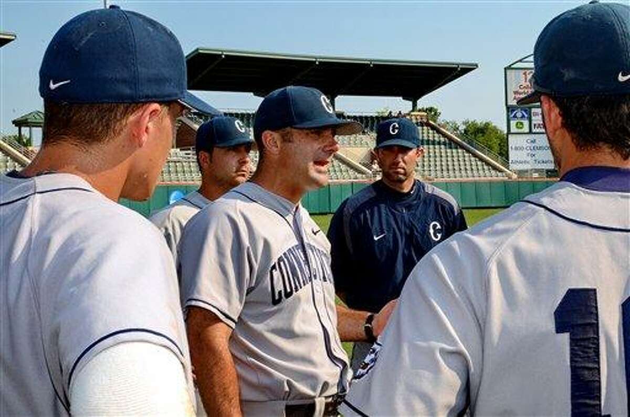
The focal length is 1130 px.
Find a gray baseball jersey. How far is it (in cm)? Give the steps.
Pixel: (267, 294)
Opposite edges: (226, 194), (311, 396)
Apparent span = sqrt((311 - 226)^2 + (396 - 194)^2) = 219 px
True span: about 60.0 cm
Depth = focal length * true span / apparent span = 1130 * 60.0 / 219 = 309.6 cm
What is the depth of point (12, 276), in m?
2.825
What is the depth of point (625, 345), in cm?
286.0
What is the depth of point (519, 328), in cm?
285.8
